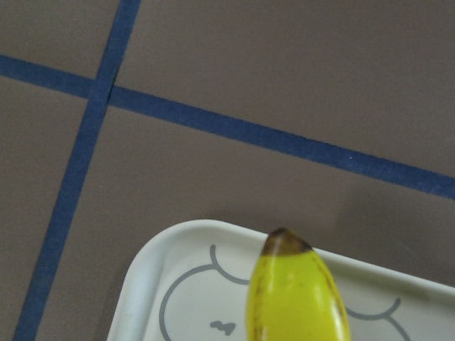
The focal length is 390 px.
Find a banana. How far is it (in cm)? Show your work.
Pixel: (298, 329)
Edges: (246, 319), (344, 314)
Size in the image = √((344 - 246)² + (319 - 314)²) = 98 px
Actual size ≈ 3.1 cm
Depth = focal length · actual size / size in the image = 390 · 3.1 / 98 = 12.3 cm
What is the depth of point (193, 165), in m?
0.179
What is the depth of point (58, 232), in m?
0.179
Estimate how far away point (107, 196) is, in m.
0.179
